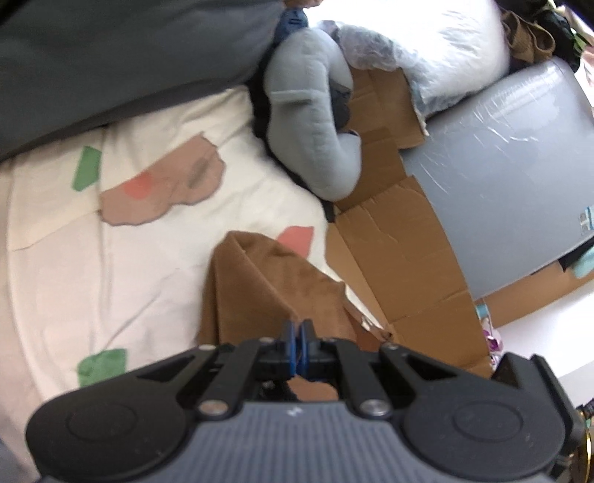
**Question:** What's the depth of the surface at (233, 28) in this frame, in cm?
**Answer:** 20.2 cm

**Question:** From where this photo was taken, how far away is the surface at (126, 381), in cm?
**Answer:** 6.1 cm

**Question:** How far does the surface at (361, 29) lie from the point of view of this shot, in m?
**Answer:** 0.348 m

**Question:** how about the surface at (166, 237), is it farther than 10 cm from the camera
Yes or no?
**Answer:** yes

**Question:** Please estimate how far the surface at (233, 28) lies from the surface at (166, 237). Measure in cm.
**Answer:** 23.0 cm

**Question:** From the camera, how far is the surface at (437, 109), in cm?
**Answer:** 41.3 cm

